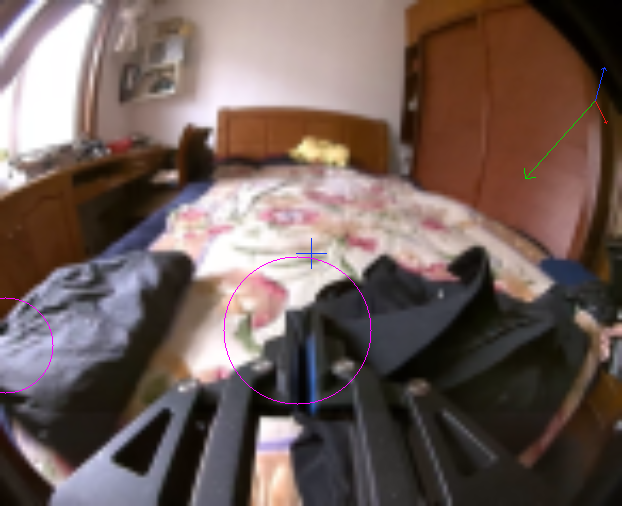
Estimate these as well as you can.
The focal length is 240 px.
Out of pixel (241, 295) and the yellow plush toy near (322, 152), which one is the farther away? The yellow plush toy near (322, 152), by depth.
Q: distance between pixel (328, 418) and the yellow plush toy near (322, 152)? Just about 68.3 inches.
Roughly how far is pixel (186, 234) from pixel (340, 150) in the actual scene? The distance is about 55.7 inches.
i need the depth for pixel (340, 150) 63.8 inches, roughly.
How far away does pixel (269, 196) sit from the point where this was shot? Maybe 37.4 inches.
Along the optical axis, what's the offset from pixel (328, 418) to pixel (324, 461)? It's 2.9 inches farther away.
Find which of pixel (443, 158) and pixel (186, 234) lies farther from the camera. Pixel (443, 158) is deeper.
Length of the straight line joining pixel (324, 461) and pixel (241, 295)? Somewhere around 10.9 inches.
